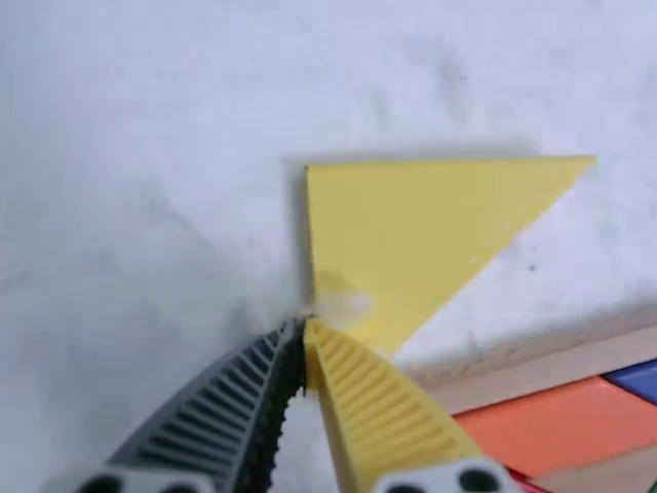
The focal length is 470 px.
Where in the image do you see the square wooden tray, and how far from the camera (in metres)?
(545, 362), 0.131 metres

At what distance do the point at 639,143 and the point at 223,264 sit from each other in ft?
0.39

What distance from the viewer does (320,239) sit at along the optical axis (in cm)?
12.3

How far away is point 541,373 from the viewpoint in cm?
13.1

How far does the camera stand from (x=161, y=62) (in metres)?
0.12

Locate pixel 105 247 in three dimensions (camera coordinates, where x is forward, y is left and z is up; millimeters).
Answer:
(129, 58, -2)

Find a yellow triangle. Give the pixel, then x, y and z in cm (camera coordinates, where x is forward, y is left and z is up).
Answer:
[411,236], at (12.4, -2.5, 0.1)

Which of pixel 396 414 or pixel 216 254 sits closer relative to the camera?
pixel 396 414

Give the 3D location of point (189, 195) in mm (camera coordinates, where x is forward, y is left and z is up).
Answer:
(125, 34, 12)

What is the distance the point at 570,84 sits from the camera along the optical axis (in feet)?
0.40

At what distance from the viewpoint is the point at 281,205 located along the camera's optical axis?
127 mm

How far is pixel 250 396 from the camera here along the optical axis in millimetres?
97

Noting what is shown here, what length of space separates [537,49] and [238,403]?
0.11m

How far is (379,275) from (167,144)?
6.6 centimetres

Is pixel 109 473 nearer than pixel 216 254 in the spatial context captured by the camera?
Yes

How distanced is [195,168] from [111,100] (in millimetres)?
26

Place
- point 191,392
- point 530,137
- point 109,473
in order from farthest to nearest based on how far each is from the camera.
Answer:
point 530,137 → point 191,392 → point 109,473

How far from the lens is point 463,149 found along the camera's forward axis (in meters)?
0.12

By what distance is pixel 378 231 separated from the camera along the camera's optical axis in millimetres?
123
